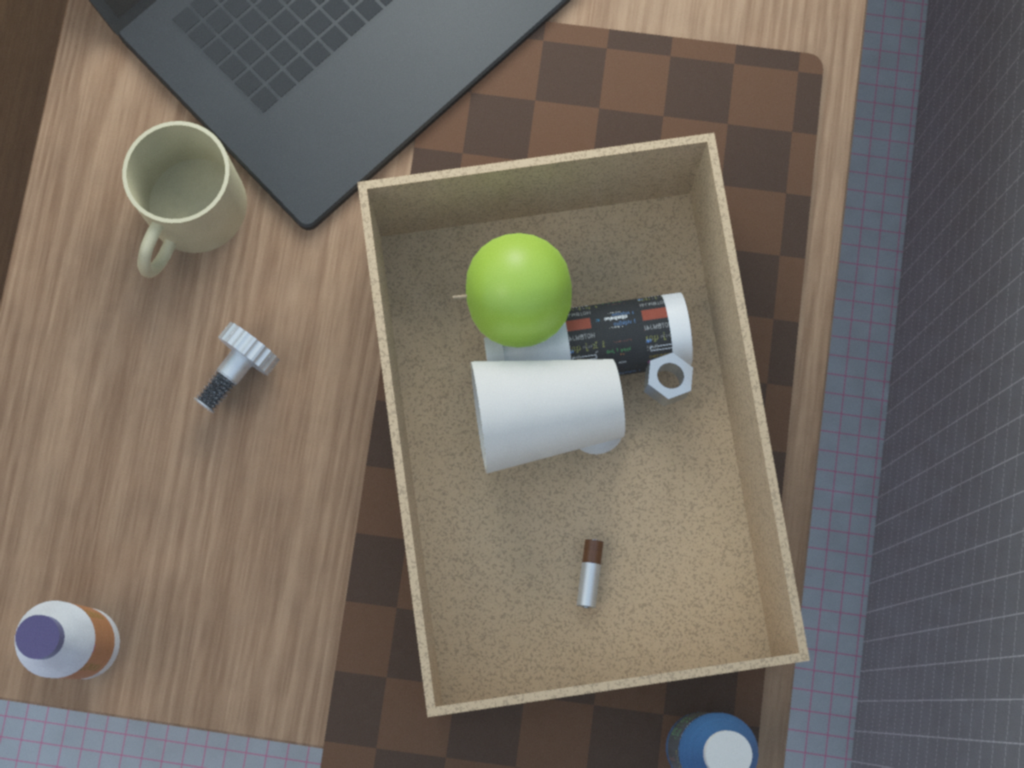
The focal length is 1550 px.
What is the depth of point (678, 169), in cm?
117.4
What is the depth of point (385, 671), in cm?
116.5
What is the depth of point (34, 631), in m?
1.058
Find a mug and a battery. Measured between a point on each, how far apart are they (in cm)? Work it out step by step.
Mug: at (182, 188), depth: about 124.1 cm
Battery: at (590, 573), depth: about 116.2 cm
Difference across the image: about 43.9 cm
Depth difference = 124.1 - 116.2 = 7.9 cm
Straight-line distance = sqrt(difference across the image^2 + depth difference^2) = sqrt(43.9^2 + 7.9^2) = 44.6 cm
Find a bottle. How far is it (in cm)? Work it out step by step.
Location: (66, 641)
Opposite edges: (64, 677), (69, 603)
Span in pixels = sqrt((69 - 64)^2 + (677 - 603)^2) = 74 px
Physical span: about 5.1 cm
Depth = focal length * physical span / span in pixels = 1550 * 5.1 / 74 = 106.8 cm
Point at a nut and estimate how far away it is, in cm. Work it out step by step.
Location: (675, 369)
Opposite edges: (648, 365), (688, 394)
Span in pixels = sqrt((688 - 648)^2 + (394 - 365)^2) = 49 px
Physical span: about 3.6 cm
Depth = focal length * physical span / span in pixels = 1550 * 3.6 / 49 = 113.9 cm
